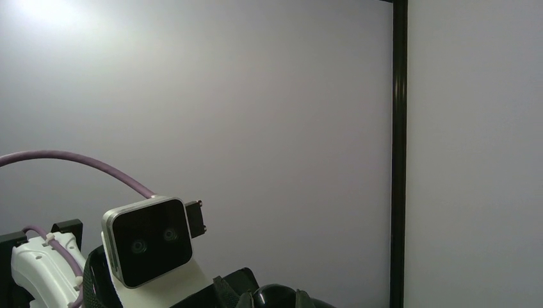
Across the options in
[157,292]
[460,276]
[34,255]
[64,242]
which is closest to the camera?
[157,292]

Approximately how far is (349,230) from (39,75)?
0.82 m

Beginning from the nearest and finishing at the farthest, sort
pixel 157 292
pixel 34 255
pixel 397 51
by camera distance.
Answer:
pixel 157 292 → pixel 34 255 → pixel 397 51

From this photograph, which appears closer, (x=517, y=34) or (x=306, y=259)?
(x=517, y=34)

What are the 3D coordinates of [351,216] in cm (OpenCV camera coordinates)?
(23.8, 17.6, 79.5)

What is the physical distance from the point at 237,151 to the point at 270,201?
6.14 inches

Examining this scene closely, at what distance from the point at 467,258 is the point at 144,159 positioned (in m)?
0.79

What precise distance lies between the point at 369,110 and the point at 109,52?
0.66 metres

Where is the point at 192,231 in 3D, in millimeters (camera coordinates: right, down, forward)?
(-47, 47, 170)

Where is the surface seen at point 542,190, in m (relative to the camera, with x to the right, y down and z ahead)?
(0.518, 0.067, 0.520)

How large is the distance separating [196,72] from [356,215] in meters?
0.58

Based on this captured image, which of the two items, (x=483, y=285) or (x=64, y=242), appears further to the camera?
(x=483, y=285)

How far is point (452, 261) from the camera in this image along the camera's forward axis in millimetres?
696

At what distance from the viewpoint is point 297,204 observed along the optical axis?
2.423 feet

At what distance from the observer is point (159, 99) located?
0.61 meters

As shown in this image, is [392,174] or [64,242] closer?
[64,242]

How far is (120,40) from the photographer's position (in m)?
0.58

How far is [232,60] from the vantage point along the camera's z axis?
65.9 cm

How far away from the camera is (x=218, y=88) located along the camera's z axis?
65.3cm

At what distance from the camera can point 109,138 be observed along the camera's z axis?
0.59 metres

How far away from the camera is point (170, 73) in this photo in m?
0.62

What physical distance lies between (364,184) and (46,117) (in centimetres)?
78.4

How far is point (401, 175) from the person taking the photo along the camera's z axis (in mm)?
817
